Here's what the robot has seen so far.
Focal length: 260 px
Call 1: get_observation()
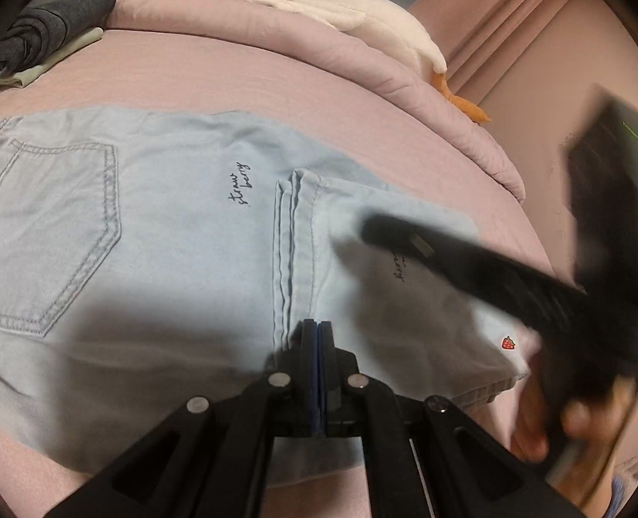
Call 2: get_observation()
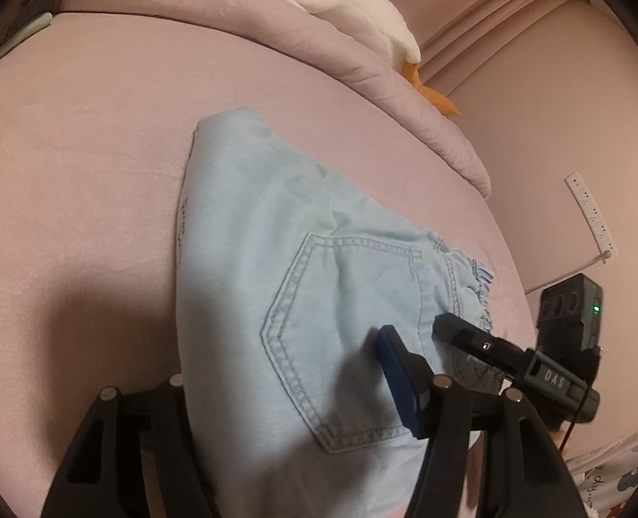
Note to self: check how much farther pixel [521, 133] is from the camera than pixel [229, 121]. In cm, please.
75.5 cm.
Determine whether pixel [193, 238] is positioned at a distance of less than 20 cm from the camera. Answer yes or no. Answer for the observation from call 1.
Yes
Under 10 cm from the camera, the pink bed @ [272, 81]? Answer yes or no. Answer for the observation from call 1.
No
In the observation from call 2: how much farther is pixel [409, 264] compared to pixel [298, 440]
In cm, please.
7.3 cm.
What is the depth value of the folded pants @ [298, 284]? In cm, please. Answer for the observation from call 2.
The folded pants @ [298, 284] sits about 11.2 cm away.
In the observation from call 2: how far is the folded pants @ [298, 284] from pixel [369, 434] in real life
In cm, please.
7.6 cm or so.
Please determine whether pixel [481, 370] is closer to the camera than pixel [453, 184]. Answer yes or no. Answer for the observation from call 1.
Yes
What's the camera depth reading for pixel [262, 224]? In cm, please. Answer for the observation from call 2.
It's about 11.6 cm away.
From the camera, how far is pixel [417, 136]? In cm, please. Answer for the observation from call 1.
Somewhere near 38.6 cm.
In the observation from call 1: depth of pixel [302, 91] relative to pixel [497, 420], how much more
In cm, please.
Pixel [302, 91] sits 11.9 cm further back.
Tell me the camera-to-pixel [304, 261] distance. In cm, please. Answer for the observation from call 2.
Maybe 11.8 cm.
